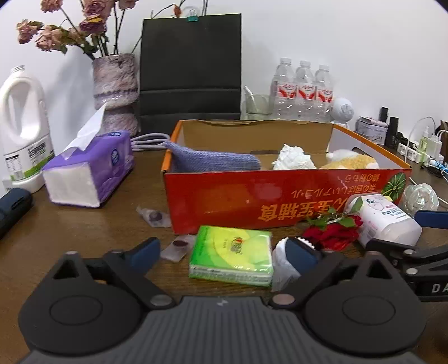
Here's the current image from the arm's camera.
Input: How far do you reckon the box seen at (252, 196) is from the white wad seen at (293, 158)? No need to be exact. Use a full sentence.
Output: The vector from the box seen at (252, 196) to the white wad seen at (293, 158) has a length of 6in.
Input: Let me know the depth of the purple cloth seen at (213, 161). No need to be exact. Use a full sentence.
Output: The picture puts the purple cloth seen at (213, 161) at a depth of 7in.
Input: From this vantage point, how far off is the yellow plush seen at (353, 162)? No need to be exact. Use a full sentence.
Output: The yellow plush seen at (353, 162) has a depth from the camera of 9in.
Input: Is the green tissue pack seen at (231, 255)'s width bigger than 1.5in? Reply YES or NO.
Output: YES.
